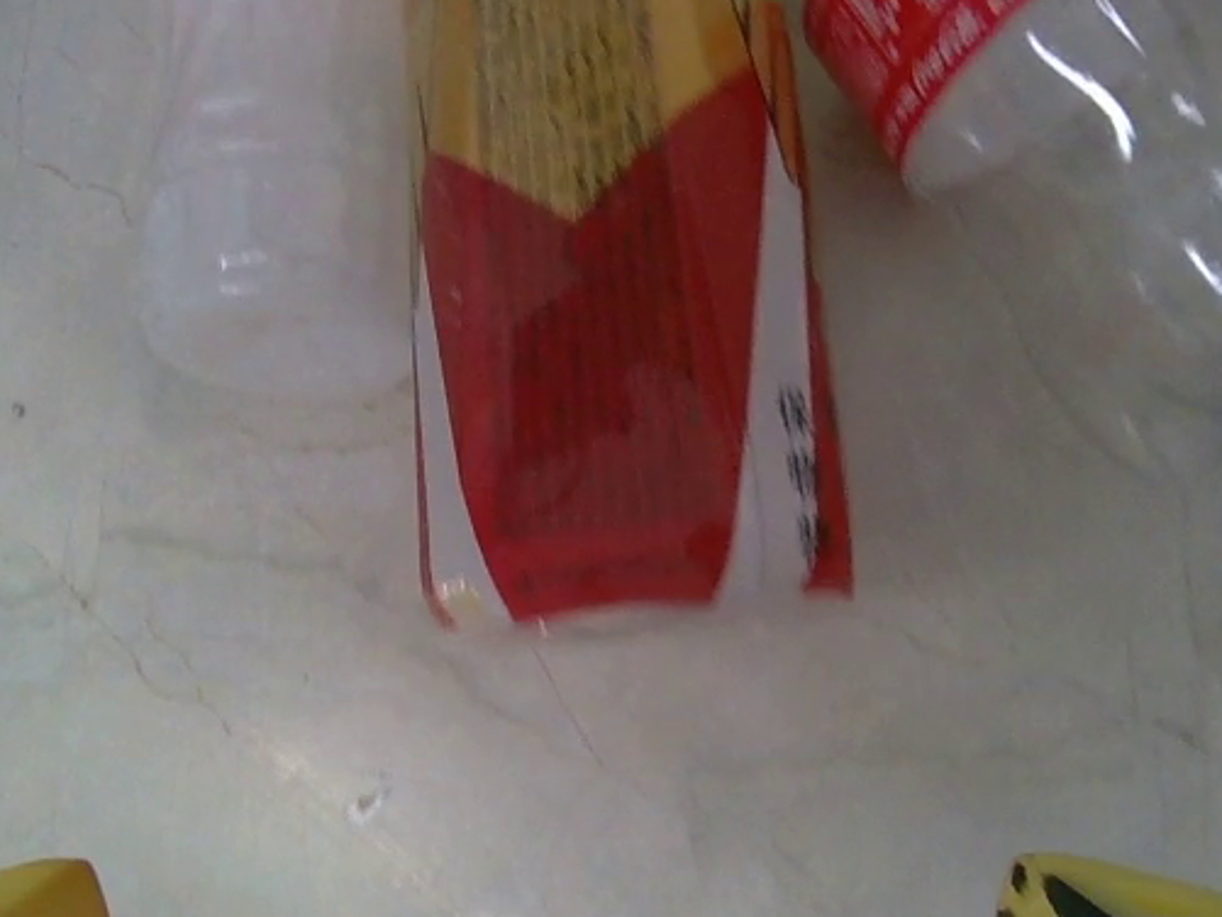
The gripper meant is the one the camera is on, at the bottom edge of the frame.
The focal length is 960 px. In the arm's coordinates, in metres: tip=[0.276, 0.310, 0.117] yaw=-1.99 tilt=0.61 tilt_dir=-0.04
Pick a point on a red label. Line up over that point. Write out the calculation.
Red label: at (896, 25)
Where the gripper would land: (678, 773)
Offset right in the picture ≈ 0.042 m
Offset up in the picture ≈ 0.117 m
Picture right, in the arm's axes = (cos(yaw), sin(yaw)) = (cos(-1.99), sin(-1.99)) = (-0.407, -0.913)
Picture up, in the arm's axes = (-sin(yaw), cos(yaw)) = (0.913, -0.407)
Move = offset right × picture right + offset up × picture up = 0.042 × (-0.407, -0.913) + 0.117 × (0.913, -0.407) = (0.090, -0.086) m
New position = tip + move = (0.276, 0.310) + (0.090, -0.086) = (0.366, 0.224) m
Length of the move = √(0.090² + (-0.086)²) = 0.124 m
Lined up before moving (within 0.02 m)? 0.124 ≥ 0.02, so no
